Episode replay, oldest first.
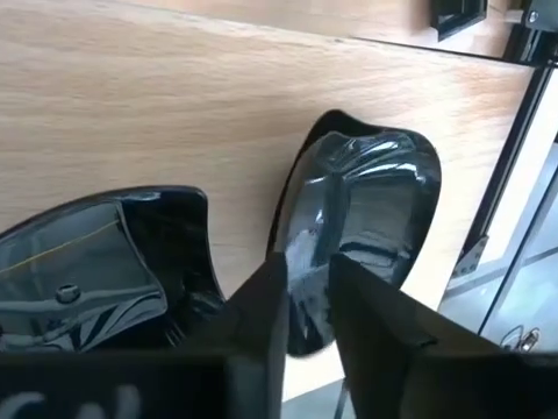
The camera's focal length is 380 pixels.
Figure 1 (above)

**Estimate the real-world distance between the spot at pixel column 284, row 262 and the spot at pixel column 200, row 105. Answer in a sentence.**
The distance is about 6.1 centimeters.

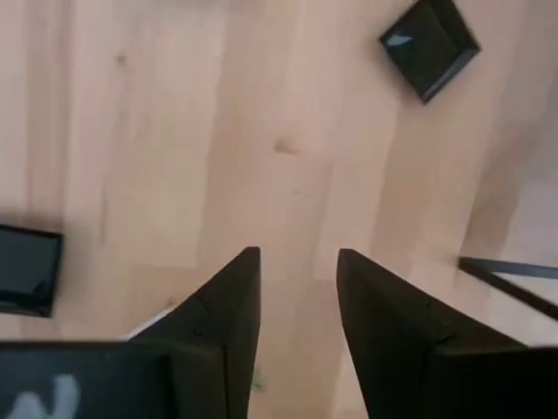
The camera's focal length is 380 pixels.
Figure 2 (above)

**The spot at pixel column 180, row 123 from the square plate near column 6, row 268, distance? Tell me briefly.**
About 15.2 centimeters, straight-line.

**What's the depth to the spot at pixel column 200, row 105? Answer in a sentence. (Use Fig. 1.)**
It's 12.3 centimeters away.

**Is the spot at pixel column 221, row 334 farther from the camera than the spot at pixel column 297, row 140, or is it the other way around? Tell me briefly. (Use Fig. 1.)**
The spot at pixel column 297, row 140.

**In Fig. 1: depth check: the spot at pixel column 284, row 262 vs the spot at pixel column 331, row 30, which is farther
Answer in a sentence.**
My answer is the spot at pixel column 331, row 30.

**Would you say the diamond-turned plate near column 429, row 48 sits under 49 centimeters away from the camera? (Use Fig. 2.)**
yes

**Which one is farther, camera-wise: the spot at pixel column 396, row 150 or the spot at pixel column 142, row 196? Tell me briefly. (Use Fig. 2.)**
The spot at pixel column 396, row 150, by depth.

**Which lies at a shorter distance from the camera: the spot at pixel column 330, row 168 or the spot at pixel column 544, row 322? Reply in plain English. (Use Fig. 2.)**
The spot at pixel column 330, row 168, by the look of it.

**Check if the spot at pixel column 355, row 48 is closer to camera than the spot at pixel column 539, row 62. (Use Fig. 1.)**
yes

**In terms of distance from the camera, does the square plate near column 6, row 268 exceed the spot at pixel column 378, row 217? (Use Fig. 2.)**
no

